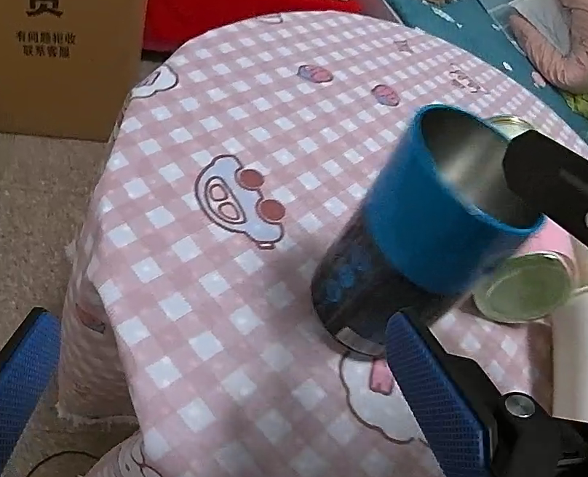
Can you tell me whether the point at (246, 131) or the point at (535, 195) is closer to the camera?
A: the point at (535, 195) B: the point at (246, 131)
A
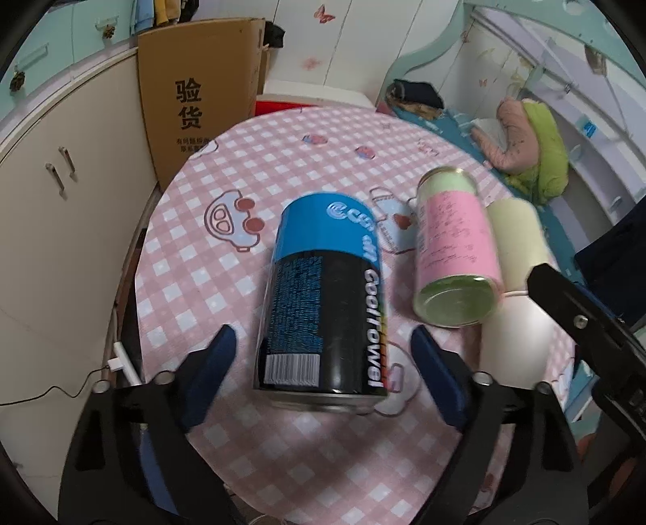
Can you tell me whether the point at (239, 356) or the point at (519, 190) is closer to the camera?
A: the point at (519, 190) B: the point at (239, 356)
B
